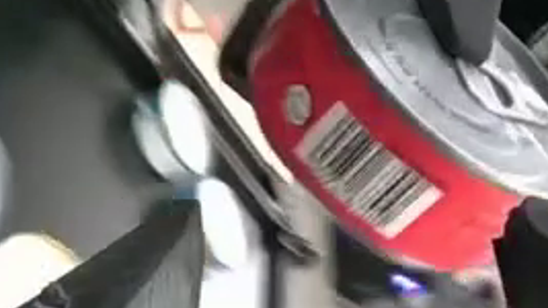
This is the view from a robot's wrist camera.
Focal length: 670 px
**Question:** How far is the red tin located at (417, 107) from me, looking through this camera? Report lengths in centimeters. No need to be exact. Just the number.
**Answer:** 13

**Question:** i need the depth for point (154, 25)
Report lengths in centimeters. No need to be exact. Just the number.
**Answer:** 64

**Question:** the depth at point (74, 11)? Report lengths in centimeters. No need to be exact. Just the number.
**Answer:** 56

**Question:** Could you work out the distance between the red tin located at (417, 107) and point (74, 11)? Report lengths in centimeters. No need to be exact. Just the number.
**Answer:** 49

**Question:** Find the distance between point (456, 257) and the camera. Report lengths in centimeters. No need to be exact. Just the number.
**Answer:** 15

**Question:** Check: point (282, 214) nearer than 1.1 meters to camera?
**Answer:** Yes.

